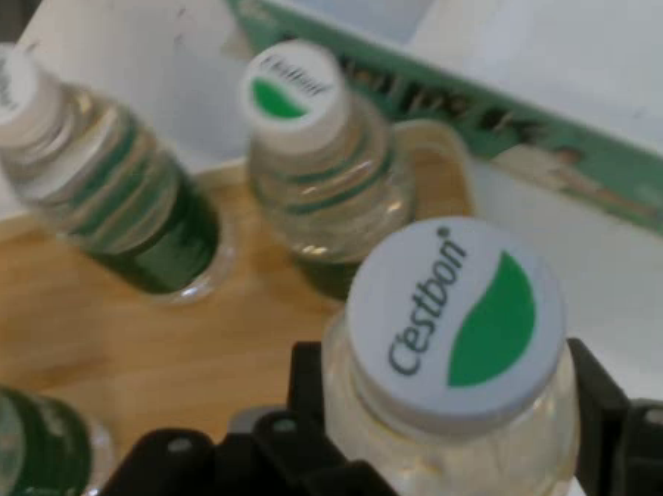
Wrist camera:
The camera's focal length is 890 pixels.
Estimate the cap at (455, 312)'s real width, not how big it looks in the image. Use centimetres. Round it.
3 centimetres
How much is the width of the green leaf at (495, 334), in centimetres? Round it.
1 centimetre
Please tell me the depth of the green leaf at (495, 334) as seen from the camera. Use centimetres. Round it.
14 centimetres
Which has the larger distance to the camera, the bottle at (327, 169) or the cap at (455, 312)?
the bottle
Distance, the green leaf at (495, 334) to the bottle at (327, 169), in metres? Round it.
0.16 metres
